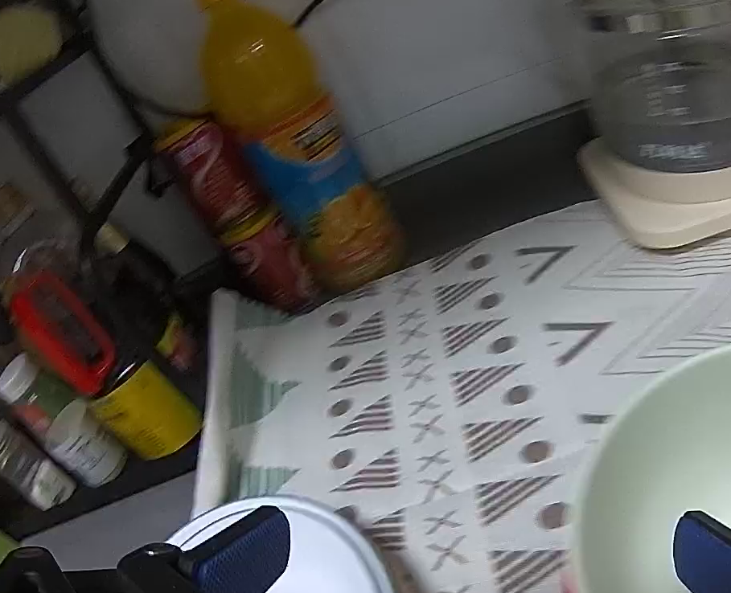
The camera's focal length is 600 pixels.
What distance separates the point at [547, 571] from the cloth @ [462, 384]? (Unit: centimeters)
The real-world distance between the point at [547, 571] and the cloth @ [462, 384] is approximately 14.5 cm.

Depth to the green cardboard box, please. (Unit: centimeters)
I can't tell, because I don't see any green cardboard box.

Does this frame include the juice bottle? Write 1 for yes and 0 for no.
1

